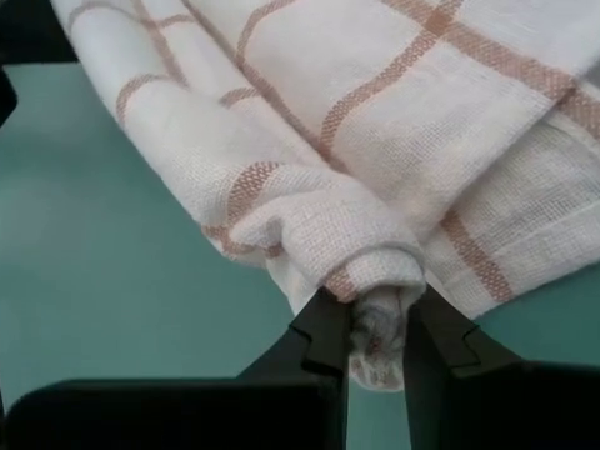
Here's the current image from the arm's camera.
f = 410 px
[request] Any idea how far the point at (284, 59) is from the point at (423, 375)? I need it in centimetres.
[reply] About 12.7 cm
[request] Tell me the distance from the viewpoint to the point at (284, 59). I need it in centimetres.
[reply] About 15.5 cm
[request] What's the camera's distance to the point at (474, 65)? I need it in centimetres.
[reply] About 11.5 cm
